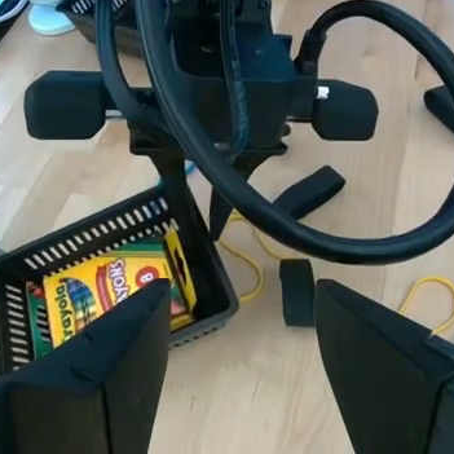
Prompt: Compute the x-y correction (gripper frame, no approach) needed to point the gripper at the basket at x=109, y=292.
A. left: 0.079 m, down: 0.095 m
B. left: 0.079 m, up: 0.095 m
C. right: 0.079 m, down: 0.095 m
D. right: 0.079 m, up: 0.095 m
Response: A

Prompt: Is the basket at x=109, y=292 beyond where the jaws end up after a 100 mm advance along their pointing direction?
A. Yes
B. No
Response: A

